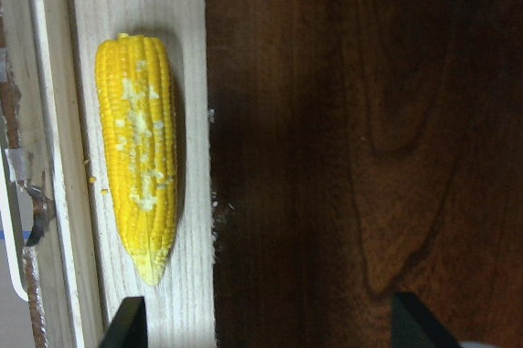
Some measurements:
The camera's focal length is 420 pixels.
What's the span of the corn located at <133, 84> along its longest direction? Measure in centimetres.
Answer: Around 17.9 centimetres, longest side.
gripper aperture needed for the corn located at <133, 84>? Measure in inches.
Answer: 1.8 inches wide.
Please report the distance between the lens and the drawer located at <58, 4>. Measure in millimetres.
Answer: That's 297 millimetres.
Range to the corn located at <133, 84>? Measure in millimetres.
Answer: It's 271 millimetres away.
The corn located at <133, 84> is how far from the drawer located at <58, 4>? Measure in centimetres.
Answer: Close to 8.8 centimetres.
